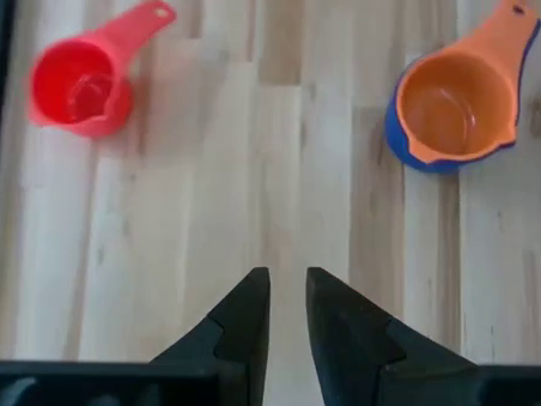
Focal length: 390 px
Vertical direction from the tool axis to the dark blue-purple cup at (405, 141) in wrist view: Up
required lateral move for the dark blue-purple cup at (405, 141): Right
